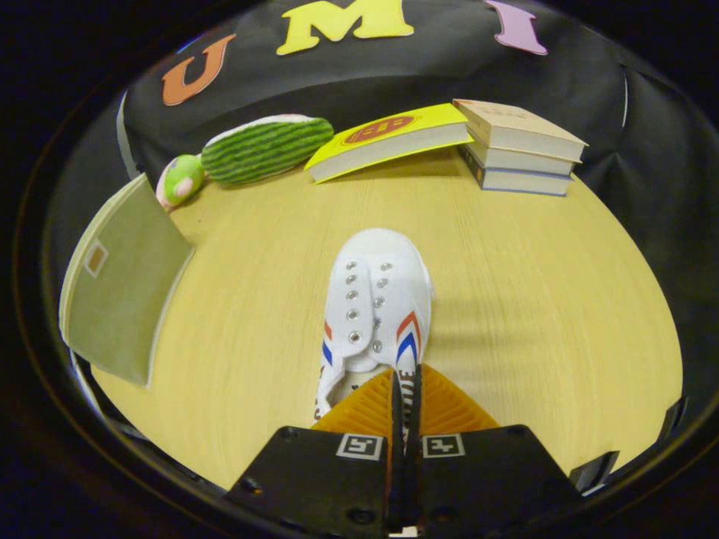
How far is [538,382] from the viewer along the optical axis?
14.3 centimetres

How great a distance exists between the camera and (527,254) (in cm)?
23.2

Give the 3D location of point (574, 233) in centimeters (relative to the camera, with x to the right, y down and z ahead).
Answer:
(30.0, -6.3, 23.7)

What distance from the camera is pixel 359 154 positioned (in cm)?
34.7

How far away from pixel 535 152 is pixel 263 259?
425 mm

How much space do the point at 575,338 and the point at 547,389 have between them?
70 millimetres

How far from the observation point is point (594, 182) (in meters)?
0.490

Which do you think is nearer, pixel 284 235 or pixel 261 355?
pixel 261 355

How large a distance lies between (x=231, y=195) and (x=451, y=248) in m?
0.439

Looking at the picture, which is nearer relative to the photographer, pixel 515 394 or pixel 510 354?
pixel 515 394

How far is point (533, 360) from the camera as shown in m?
0.157

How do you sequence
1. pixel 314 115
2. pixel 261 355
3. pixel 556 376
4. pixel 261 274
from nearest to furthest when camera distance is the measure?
pixel 556 376 < pixel 261 355 < pixel 261 274 < pixel 314 115

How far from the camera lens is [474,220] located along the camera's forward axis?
28.3 centimetres

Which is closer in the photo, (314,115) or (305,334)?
(305,334)

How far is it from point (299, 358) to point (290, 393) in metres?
0.040

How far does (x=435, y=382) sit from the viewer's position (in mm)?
117

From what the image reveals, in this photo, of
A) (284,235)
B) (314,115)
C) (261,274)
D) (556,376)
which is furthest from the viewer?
(314,115)

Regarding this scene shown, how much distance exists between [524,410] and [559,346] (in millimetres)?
80

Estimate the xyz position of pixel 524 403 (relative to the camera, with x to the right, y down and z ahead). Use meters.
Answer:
(0.131, 0.132, 0.135)

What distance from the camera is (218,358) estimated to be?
0.210m

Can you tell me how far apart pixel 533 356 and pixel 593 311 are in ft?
0.347

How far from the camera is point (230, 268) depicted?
0.293m

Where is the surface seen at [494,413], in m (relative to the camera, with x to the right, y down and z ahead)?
(0.102, 0.137, 0.138)
